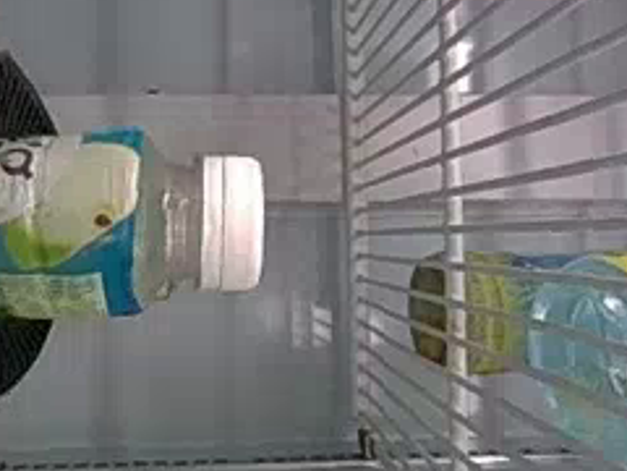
Operator: Less than 8.7 cm from the camera: is that where the yellow-and-blue plastic bottle at pixel (589, 367) is?
Robot: no
Operator: What's the z-distance of pixel (293, 142) from the camera?
Robot: around 43.5 cm
Operator: Who's closer to the camera, pixel (178, 17) or pixel (53, 221)?
Robot: pixel (53, 221)
Operator: How far off is pixel (518, 58) from whoever took this picture?
Robot: around 49.3 cm
